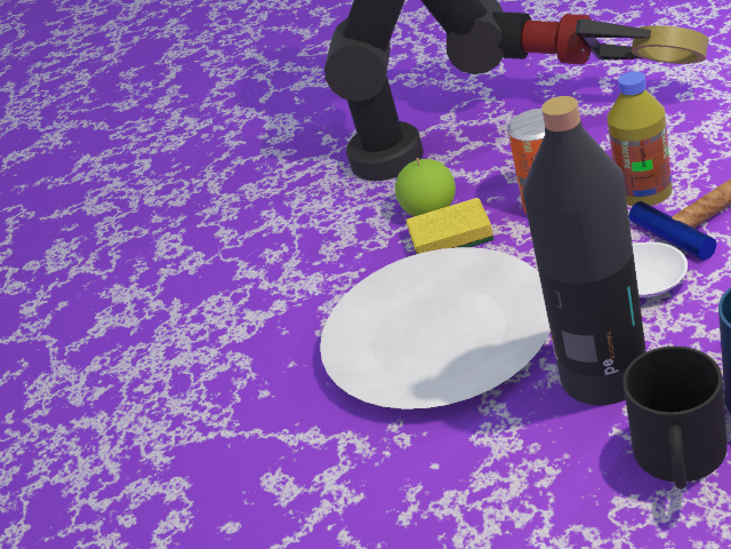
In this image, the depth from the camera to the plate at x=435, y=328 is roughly 46.4 inches.
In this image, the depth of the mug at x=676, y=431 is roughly 34.8 inches.
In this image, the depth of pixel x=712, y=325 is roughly 42.4 inches.
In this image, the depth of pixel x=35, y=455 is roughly 46.9 inches.
